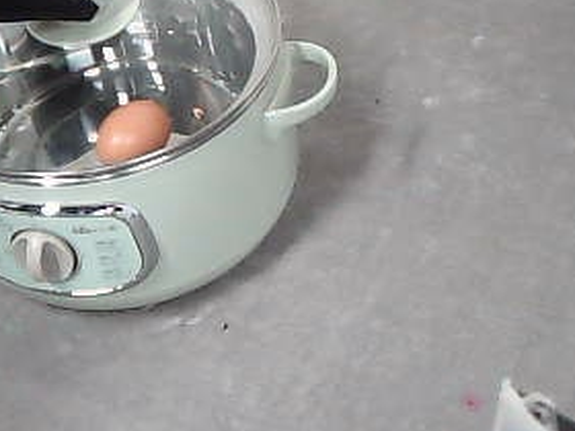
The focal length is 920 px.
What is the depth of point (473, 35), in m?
0.74
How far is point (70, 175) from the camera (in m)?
0.50
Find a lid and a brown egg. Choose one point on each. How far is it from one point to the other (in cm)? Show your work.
Lid: at (13, 101), depth: about 63.2 cm
Brown egg: at (136, 128), depth: about 61.5 cm
Offset in the image plane: about 8.8 cm
Depth offset = 63.2 - 61.5 = 1.7 cm
Total distance = sqrt(offset in the image plane^2 + depth offset^2) = sqrt(8.8^2 + 1.7^2) = 9.0 cm
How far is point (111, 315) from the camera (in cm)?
60.5
